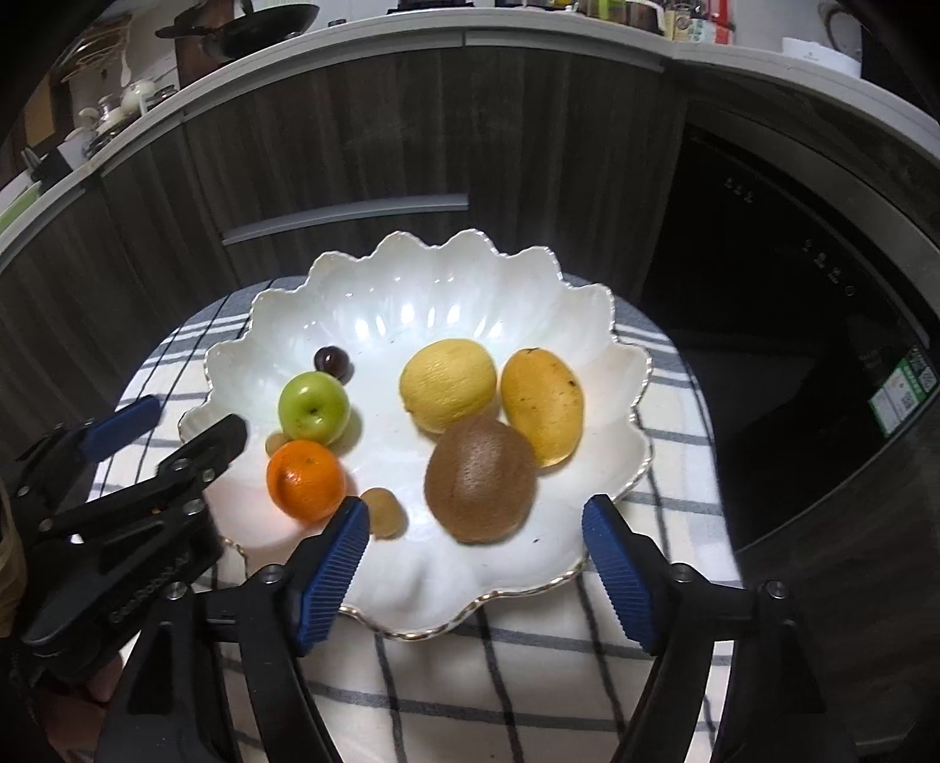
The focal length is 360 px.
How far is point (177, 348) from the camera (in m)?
0.32
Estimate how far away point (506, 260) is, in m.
0.27
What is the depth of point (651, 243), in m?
0.69
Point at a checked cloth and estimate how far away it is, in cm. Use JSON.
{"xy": [500, 675], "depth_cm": 15.3}
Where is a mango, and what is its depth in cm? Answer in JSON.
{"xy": [542, 407], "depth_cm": 20.0}
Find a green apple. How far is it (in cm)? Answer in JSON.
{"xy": [315, 407], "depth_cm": 20.5}
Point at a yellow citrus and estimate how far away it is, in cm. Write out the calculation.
Position in the image: (448, 383)
Endpoints: (403, 406), (492, 359)
Apparent size = √((492 - 403)² + (406 - 359)²) = 101 px
Physical size ≈ 6.0 cm
Distance from the camera = focal length × physical size / apparent size = 360 × 6.0 / 101 = 21.4 cm
